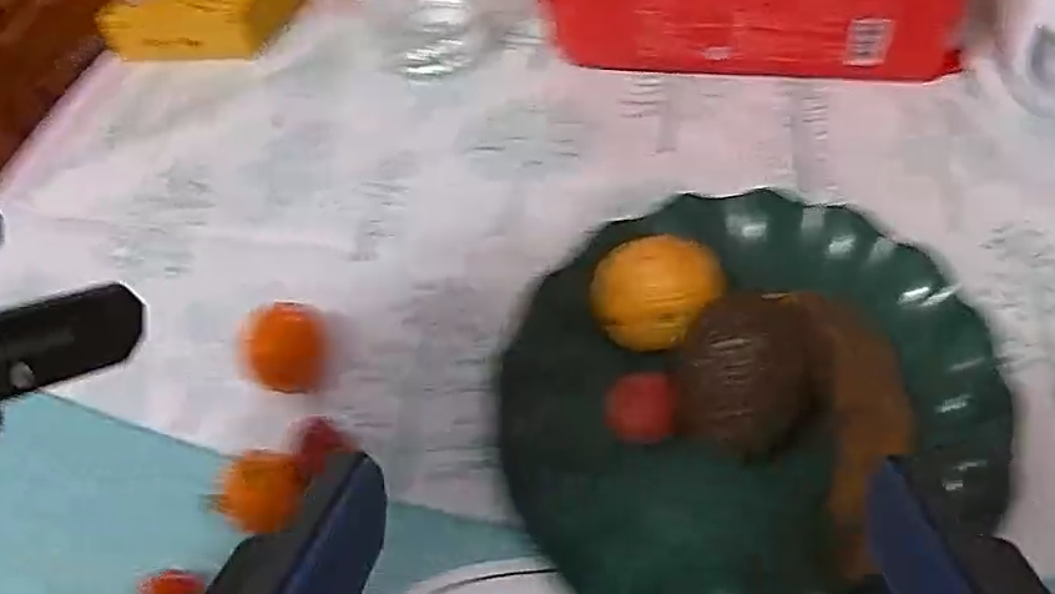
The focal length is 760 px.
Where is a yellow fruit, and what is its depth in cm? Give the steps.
Pixel: (647, 293)
Edges: (611, 335), (692, 241)
Apparent size = sqrt((692 - 611)^2 + (335 - 241)^2) = 124 px
True size: about 5.7 cm
Depth = focal length * true size / apparent size = 760 * 5.7 / 124 = 34.9 cm
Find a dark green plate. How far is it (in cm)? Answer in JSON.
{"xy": [710, 553], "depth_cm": 30.0}
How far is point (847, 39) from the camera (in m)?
0.47
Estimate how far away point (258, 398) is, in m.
0.36
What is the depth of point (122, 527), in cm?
31.0
